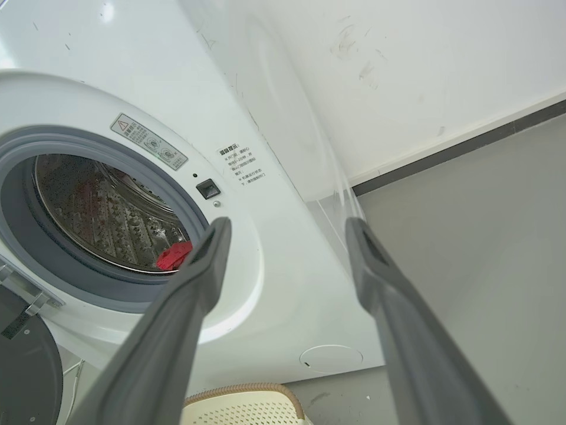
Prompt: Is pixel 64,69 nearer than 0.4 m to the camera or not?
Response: Yes.

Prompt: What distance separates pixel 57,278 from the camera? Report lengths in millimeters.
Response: 483 mm.

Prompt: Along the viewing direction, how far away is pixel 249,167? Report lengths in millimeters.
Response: 306 mm.

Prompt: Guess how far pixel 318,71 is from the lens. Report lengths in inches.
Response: 31.4 in.

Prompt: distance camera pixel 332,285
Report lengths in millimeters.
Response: 409 mm.

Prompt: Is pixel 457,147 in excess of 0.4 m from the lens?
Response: Yes.

